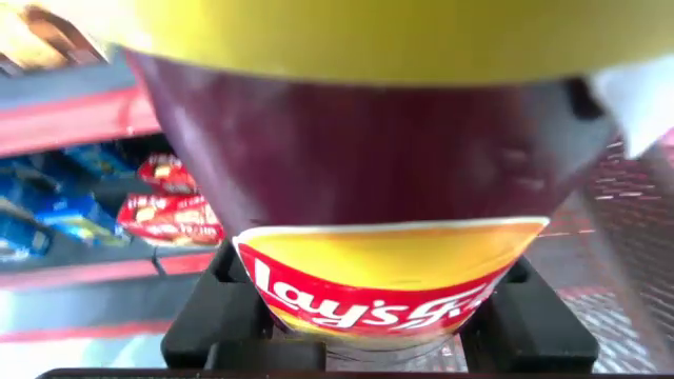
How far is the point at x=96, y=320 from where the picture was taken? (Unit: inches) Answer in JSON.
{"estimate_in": 39.1}
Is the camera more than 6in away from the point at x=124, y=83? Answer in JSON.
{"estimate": true}
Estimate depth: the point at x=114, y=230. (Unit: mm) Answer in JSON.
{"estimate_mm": 670}
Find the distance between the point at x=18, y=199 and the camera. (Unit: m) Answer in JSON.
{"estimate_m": 0.661}
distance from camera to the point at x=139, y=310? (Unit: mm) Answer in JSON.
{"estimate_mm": 977}
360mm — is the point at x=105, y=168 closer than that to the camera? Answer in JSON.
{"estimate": false}
